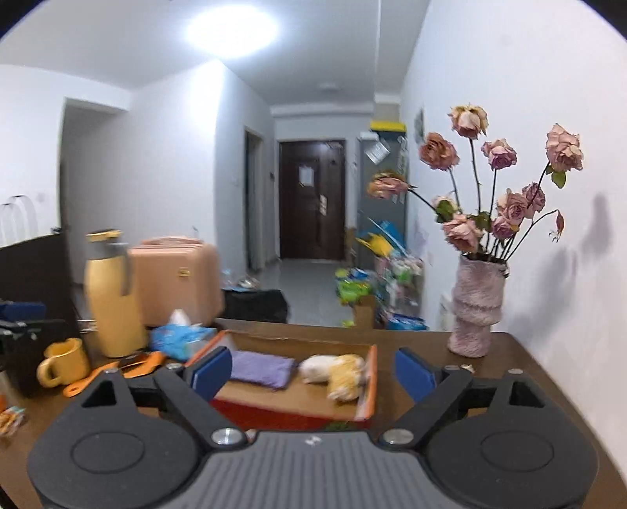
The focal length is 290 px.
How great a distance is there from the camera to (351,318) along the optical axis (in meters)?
2.78

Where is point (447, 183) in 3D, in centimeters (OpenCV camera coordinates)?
(76.5, -57.8, 149.6)

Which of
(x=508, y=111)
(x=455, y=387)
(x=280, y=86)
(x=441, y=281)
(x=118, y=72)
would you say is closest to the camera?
(x=455, y=387)

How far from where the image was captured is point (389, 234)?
262.4cm

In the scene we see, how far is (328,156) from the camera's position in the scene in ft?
15.10

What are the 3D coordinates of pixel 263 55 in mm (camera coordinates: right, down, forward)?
(-552, -2420, 2359)

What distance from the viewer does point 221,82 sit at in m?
2.52

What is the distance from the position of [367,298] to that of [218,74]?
2.82 meters

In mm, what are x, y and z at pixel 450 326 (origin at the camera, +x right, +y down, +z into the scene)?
(695, 225, 1380)

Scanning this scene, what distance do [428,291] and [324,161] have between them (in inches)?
136.19

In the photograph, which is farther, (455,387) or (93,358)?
(93,358)

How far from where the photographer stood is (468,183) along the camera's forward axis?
45.74 inches

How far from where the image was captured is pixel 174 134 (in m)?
2.65

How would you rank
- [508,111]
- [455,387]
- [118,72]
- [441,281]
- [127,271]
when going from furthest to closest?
[118,72], [441,281], [508,111], [127,271], [455,387]

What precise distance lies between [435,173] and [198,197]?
2298 millimetres

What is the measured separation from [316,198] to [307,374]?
4.58 meters

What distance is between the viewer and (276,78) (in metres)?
3.07

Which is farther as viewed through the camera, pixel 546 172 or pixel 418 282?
pixel 418 282

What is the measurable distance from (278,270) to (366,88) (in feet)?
9.99

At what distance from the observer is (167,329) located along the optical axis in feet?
2.08

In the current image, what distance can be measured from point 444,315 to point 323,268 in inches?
126.20

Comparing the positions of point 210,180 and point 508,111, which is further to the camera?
point 210,180

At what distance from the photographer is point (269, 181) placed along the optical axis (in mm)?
4521
